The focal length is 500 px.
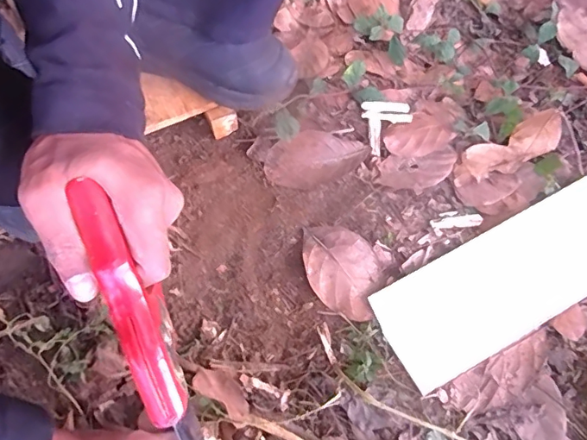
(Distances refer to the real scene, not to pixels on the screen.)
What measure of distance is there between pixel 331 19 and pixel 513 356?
0.47 meters

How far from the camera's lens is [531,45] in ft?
2.10

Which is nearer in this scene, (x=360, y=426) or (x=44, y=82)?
(x=44, y=82)

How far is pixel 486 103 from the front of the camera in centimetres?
60.5

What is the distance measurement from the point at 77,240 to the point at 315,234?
31.2 centimetres

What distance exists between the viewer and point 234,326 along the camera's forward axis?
516 mm

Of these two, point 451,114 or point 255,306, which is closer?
point 255,306

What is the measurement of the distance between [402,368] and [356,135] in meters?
0.27

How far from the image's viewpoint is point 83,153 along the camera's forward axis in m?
0.28

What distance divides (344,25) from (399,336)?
406mm

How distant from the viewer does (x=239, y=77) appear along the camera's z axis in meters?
0.52

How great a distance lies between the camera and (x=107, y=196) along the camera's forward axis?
0.910 ft

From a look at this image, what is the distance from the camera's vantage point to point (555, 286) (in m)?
0.51

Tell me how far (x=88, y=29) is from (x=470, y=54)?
1.643 feet

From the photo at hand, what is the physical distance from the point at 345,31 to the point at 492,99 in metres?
0.21

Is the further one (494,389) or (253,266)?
(253,266)

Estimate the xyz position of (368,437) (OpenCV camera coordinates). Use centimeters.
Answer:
(7.0, 20.3, 45.7)

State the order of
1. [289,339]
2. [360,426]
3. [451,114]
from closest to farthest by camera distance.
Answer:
[360,426], [289,339], [451,114]

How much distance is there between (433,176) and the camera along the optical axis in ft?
1.86

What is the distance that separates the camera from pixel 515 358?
1.581ft

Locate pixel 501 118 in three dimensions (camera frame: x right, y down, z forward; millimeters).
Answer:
(255, -124, 590)

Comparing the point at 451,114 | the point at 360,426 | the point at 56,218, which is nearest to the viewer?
the point at 56,218

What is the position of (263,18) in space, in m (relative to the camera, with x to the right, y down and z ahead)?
(-0.029, -0.198, 0.490)
